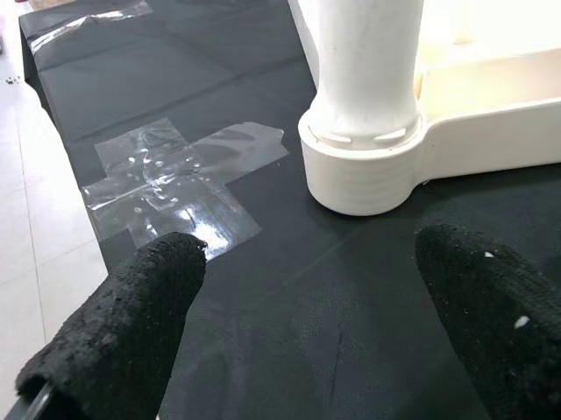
The camera's distance to point (289, 277) comes out to 200 mm.
Along the camera's viewing axis, point (321, 217) is 228 mm out.
Measured from the camera, point (411, 112) is 189 mm away.
